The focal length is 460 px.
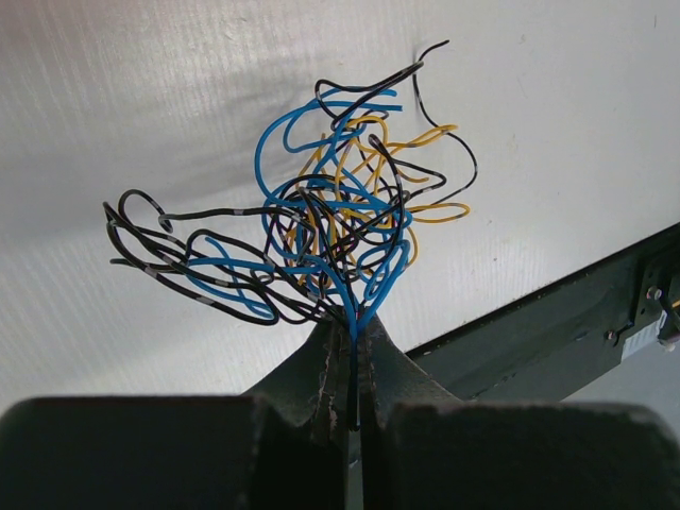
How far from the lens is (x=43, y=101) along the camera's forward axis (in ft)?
0.542

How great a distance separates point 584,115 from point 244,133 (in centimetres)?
22.4

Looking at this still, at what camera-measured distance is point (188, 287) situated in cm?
21.5

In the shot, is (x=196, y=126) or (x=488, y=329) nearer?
(x=196, y=126)

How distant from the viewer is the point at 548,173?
29.4 centimetres

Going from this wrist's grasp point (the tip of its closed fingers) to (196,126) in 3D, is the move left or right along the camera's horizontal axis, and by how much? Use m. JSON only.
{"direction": "left", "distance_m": 0.064}

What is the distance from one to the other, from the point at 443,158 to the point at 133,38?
0.159 m

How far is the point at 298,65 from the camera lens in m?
0.200

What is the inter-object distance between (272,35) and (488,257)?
18.9cm

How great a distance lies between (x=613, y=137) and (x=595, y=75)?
5.2 centimetres

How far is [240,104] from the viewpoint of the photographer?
19.5 centimetres

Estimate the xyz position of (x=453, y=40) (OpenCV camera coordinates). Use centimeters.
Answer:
(5.7, -10.8, 22.8)

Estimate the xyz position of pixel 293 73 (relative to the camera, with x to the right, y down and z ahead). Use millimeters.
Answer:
(-20, -79, 200)

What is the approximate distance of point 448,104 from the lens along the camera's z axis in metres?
0.241

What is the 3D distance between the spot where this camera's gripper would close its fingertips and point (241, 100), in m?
0.108

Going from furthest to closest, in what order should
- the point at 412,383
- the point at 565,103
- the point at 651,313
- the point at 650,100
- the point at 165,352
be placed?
the point at 651,313 → the point at 650,100 → the point at 565,103 → the point at 165,352 → the point at 412,383

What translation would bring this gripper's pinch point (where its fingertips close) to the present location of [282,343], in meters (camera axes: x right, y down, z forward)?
(-0.036, 0.027, 0.099)

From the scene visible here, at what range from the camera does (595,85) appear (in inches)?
11.20

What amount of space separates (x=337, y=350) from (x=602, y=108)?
0.289m

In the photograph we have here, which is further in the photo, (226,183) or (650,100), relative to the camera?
(650,100)

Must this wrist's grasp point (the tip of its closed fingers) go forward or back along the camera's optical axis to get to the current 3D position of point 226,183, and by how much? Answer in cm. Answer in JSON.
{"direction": "forward", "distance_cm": 5.5}

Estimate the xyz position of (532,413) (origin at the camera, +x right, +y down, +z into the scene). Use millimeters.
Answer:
(13, 11, 31)

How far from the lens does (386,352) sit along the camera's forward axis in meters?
0.098

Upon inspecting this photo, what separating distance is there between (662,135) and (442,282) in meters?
0.219

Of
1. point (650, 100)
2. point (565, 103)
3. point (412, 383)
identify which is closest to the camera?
point (412, 383)

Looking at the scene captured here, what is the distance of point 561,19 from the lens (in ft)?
0.834

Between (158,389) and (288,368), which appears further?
(158,389)
